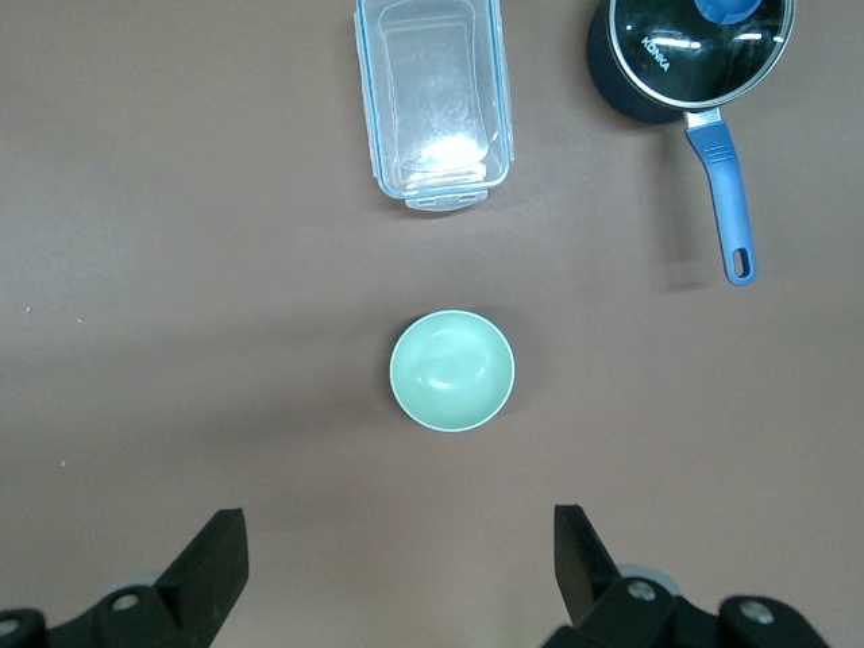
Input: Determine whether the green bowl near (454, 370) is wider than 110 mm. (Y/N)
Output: Y
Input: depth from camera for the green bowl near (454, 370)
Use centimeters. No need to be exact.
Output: 61 cm
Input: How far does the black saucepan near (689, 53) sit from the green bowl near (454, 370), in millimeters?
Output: 391 mm
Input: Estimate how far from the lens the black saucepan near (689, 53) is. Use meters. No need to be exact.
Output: 0.48 m
